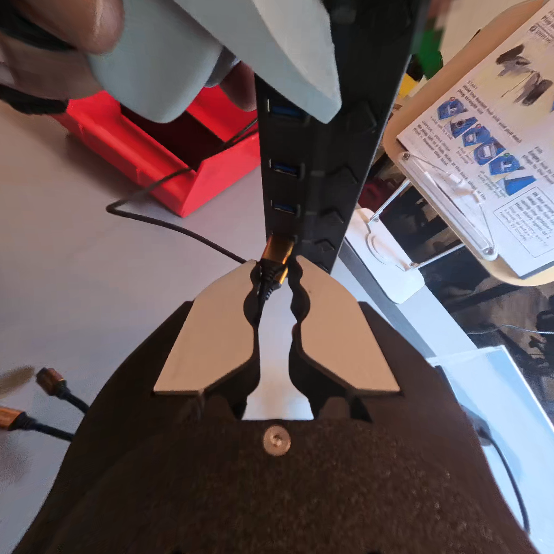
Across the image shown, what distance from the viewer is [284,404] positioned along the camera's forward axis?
0.851 feet

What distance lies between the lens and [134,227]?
0.927 ft

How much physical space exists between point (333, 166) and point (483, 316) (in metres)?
2.848

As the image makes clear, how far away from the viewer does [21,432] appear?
0.167 metres

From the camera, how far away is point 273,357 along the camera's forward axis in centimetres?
28.2

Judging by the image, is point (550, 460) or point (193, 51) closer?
point (193, 51)

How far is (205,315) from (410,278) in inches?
20.77

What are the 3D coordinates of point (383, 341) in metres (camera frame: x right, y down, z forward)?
(0.035, 0.021, 0.077)

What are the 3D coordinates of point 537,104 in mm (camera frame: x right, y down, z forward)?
(344, -228, 307)

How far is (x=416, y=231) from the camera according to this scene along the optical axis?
188.2cm

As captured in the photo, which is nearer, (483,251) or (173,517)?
(173,517)

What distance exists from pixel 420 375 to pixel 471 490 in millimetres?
25

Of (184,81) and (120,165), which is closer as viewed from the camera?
(184,81)

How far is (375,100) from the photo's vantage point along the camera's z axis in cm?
7.1

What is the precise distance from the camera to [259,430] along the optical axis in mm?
51

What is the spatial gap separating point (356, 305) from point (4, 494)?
252 mm

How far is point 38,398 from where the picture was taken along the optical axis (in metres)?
0.178
